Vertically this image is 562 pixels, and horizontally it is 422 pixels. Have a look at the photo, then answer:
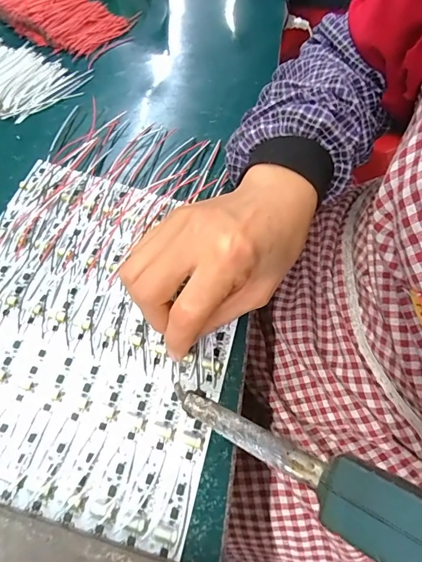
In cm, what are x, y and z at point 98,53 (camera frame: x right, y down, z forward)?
(-12.6, -25.3, 39.9)

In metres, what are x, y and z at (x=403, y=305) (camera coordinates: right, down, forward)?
(0.133, 0.015, 0.284)

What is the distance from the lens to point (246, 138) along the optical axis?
0.291 metres

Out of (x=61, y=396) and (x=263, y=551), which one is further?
(x=263, y=551)

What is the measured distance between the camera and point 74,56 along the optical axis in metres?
0.389

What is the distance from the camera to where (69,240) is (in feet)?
0.947

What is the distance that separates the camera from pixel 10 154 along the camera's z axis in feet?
1.075

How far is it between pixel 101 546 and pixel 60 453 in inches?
2.07

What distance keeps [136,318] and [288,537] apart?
23.6 centimetres

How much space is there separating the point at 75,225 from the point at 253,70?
273mm

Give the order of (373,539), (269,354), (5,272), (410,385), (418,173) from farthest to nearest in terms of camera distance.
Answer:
1. (269,354)
2. (410,385)
3. (5,272)
4. (418,173)
5. (373,539)

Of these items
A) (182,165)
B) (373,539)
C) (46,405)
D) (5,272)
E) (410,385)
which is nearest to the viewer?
(373,539)

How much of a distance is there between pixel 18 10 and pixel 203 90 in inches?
8.84

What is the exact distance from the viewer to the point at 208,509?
22.8cm

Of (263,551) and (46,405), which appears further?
(263,551)

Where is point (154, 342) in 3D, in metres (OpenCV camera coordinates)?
(-0.039, 0.038, 0.258)

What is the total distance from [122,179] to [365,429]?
278 mm

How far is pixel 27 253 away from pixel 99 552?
0.190 meters

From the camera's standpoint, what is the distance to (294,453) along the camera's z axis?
182 millimetres

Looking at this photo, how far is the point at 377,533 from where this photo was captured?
15.0 cm

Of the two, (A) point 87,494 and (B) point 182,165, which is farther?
(B) point 182,165

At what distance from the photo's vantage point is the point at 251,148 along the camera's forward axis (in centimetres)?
29.1

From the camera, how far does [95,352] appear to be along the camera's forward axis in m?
0.256
